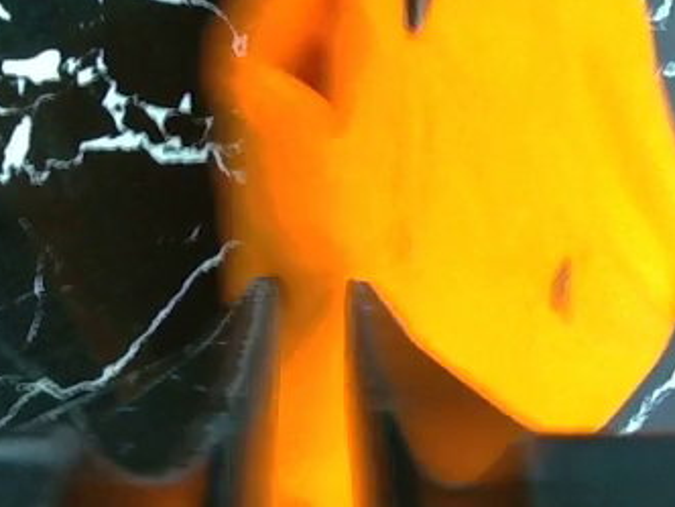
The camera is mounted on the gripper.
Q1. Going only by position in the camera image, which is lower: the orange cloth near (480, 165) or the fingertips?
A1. the fingertips

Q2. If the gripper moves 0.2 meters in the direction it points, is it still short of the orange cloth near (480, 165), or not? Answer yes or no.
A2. no

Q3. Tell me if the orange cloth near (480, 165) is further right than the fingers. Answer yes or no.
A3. yes

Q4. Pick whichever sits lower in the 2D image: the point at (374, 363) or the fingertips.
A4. the point at (374, 363)

